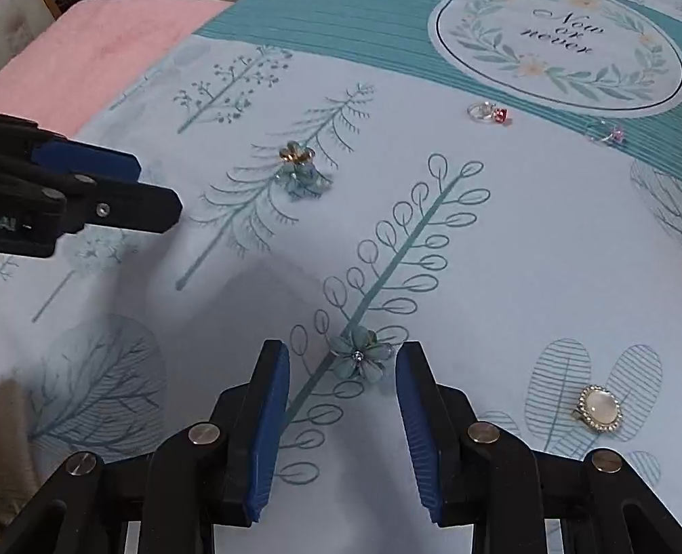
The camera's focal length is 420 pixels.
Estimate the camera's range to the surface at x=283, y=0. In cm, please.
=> Somewhere near 34.6 cm.
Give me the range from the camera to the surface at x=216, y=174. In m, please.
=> The depth is 0.228 m.
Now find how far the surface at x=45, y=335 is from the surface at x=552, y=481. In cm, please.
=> That's roughly 25.3 cm.
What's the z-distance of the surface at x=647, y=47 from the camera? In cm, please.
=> Somewhere near 21.2 cm.
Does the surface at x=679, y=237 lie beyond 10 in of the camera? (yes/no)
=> no
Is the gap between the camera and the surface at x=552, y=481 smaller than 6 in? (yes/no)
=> yes
